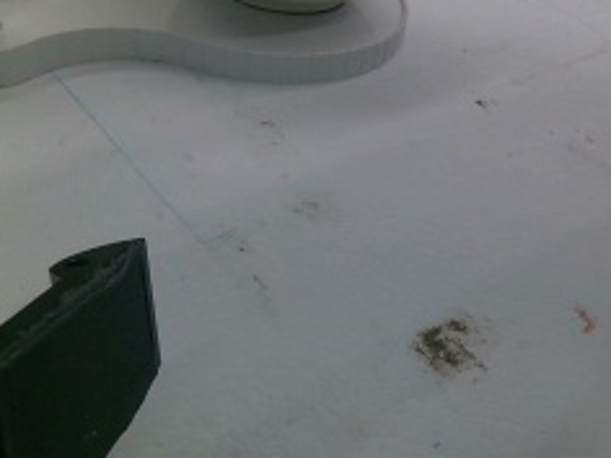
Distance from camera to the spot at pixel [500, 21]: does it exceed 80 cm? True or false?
False.
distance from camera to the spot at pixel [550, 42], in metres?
Roughly 0.353 m.
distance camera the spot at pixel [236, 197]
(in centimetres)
Roughly 21.6 cm.
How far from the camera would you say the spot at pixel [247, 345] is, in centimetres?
Roughly 17.1 cm.
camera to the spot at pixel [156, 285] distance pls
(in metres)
Roughly 0.184 m.
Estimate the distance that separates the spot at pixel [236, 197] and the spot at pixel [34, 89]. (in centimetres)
Roughly 10.6 cm.
